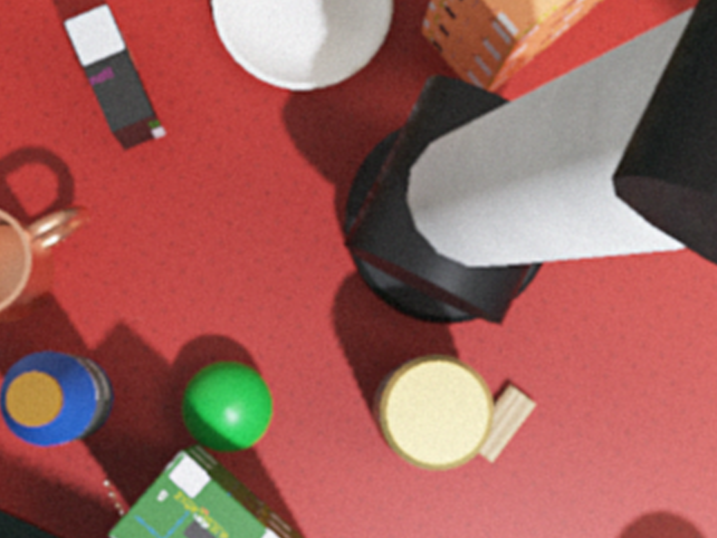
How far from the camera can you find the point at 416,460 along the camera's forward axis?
1050mm

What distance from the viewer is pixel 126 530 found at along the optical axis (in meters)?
1.010

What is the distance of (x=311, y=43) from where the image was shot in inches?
46.55

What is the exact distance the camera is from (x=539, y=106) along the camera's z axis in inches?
27.32

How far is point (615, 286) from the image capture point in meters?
1.182

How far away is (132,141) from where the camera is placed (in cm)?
115.6

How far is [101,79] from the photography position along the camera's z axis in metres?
1.094

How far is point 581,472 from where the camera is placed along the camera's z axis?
117.3cm

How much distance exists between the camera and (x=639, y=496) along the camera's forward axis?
117.3 cm
